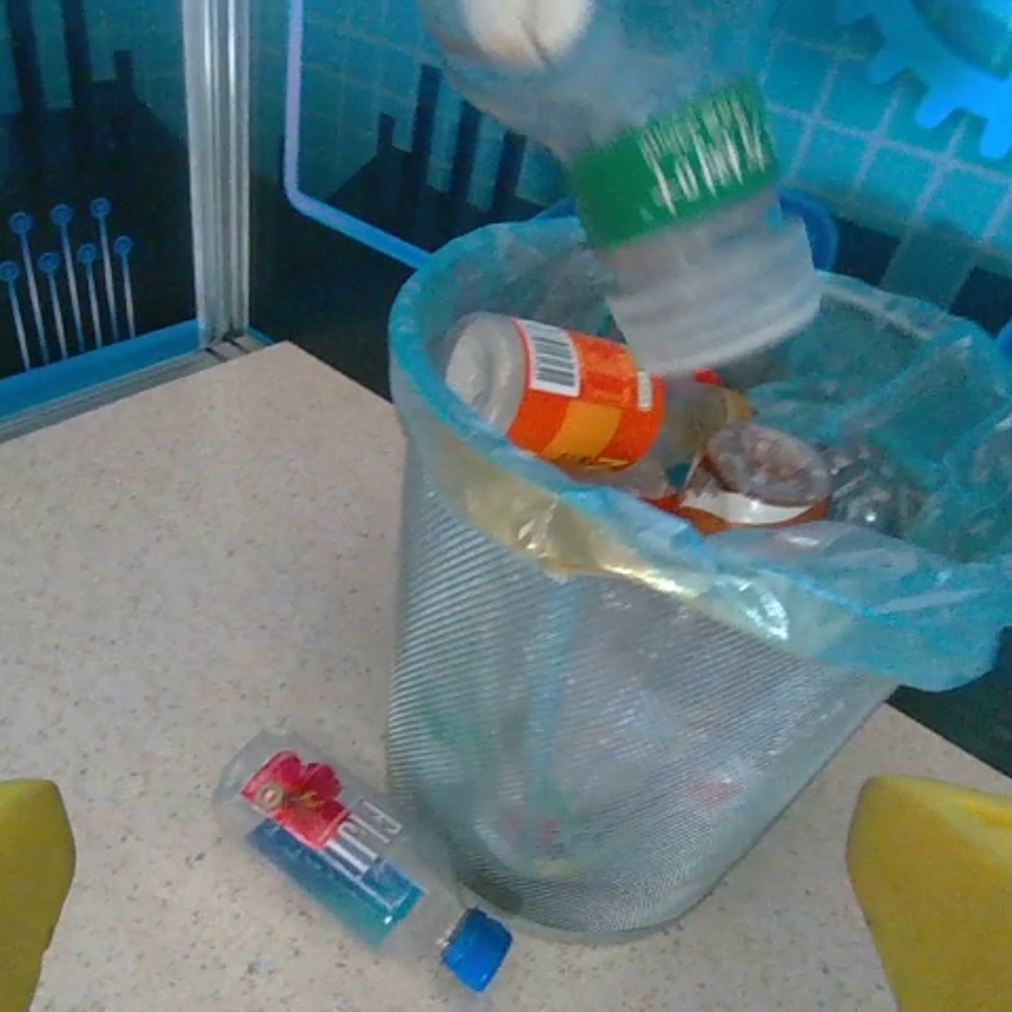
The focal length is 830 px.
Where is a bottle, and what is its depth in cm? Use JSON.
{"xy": [308, 816], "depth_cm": 39.6}
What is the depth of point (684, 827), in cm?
34.7
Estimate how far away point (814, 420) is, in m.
0.395
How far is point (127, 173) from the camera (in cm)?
73.9
